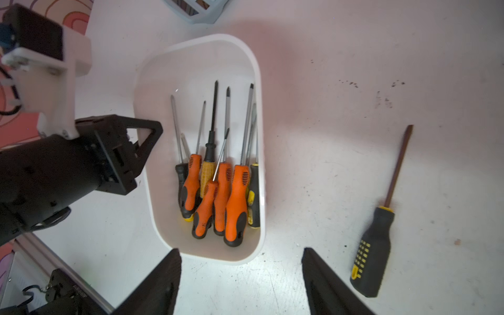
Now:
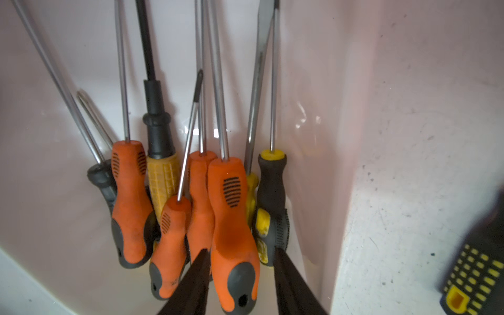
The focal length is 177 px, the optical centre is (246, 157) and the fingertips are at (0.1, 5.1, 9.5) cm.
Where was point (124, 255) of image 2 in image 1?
[185, 205]
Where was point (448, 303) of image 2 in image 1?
[351, 275]
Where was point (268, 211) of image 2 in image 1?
[253, 192]
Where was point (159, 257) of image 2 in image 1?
[200, 208]
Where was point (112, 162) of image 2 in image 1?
[189, 161]
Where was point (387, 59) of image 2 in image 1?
[312, 137]
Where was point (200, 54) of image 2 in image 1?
[226, 123]
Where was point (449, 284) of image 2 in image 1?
[353, 265]
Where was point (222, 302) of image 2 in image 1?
[228, 235]
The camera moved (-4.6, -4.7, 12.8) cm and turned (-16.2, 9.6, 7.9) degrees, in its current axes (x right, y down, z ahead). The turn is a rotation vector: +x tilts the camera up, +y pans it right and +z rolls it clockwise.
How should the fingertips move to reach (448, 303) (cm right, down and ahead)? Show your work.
In image 1: (351, 275)
Lens distortion: small
Corrected for the turn = (351, 275) rotated by (16.2, -9.6, -7.9) degrees = (314, 197)
Parallax in x = 314 - 448 = -134 px
Pixels from centre = 314 - 246 = 68 px
Depth = (focal length * move right - pixels from centre * move ahead) / parallax = (177 * (-4.6) - 68 * 12.8) / (-134) = (-814.2 - 870.4) / (-134) = -1684.6 / (-134) = 12.6 cm
Right of the camera ≈ 14.5 cm
Down from the camera ≈ 9.7 cm
From the fingertips = (right, down, depth) - fingertips = (14.5, 9.7, 12.6) - (0.1, 5.1, 9.5) = (14.4, 4.6, 3.1) cm
If I closed now, would that point be between the fingertips? no
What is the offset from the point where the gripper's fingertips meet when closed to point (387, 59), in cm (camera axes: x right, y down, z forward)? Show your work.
In image 1: (312, 137)
Lens distortion: small
Corrected for the turn = (312, 137) rotated by (16.2, -9.6, -7.9) degrees = (277, 78)
Parallax in x = 277 - 387 = -110 px
Pixels from centre = 277 - 246 = 31 px
Depth = (focal length * move right - pixels from centre * move ahead) / parallax = (177 * (-4.6) - 31 * 12.8) / (-110) = (-814.2 - 396.8) / (-110) = -1211 / (-110) = 11.0 cm
Right of the camera ≈ 8.9 cm
Down from the camera ≈ -5.7 cm
From the fingertips = (right, down, depth) - fingertips = (8.9, -5.7, 11.0) - (0.1, 5.1, 9.5) = (8.8, -10.8, 1.5) cm
If I closed now, would that point be between the fingertips? no
